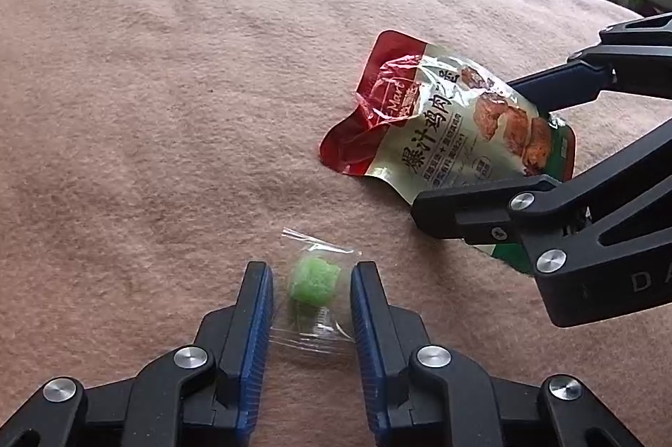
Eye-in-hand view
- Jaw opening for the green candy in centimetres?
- 1.4 cm
